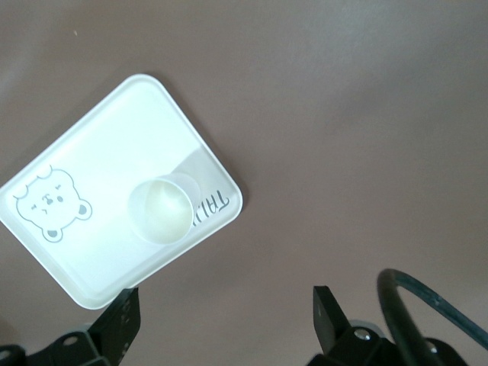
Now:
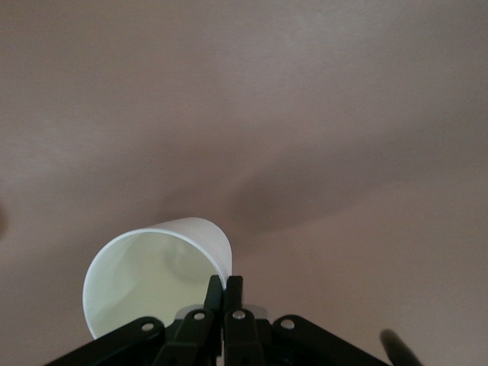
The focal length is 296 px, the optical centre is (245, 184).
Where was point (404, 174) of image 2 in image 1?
out of view
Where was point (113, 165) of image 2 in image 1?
[329, 121]
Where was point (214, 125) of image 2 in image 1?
[405, 66]
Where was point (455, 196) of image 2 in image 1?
out of view
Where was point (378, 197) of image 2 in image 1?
out of view
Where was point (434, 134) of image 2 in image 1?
out of view
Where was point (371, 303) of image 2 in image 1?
out of view
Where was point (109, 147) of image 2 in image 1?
[324, 107]
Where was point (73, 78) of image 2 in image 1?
[292, 62]
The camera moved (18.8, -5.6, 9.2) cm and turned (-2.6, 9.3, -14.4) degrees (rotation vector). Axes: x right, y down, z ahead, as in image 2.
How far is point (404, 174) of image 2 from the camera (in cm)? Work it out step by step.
In image 1: out of view, so can't triangulate
Estimated depth: about 28.5 cm
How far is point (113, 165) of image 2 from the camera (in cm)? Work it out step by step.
In image 1: (329, 121)
Lens distortion: small
Without the rotation = (329, 121) rotated by (2.6, -9.3, 14.4) degrees = (294, 126)
Disparity in x = 294 - 113 = 181 px
Pixels from centre = 294 - 245 = 49 px
Depth = (focal length * move right - pixels from centre * move ahead) / disparity = (296 * 18.8 - 49 * 9.2) / 181 = (5564.8 - 450.8) / 181 = 5114 / 181 = 28.3 cm
